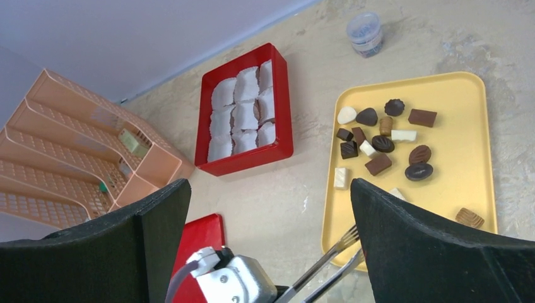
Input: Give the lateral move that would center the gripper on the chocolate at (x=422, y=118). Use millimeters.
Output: 227 millimeters to the right
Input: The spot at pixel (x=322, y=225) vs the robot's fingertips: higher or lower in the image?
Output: lower
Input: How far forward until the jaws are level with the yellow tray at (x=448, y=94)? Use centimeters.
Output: 25.3 centimeters
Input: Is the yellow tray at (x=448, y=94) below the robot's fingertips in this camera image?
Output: nope
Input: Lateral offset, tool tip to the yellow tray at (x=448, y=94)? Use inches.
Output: 10.7 inches to the right
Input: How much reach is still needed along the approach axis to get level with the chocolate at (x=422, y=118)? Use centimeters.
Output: 21.8 centimeters
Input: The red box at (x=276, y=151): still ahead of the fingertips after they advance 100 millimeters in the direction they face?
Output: yep
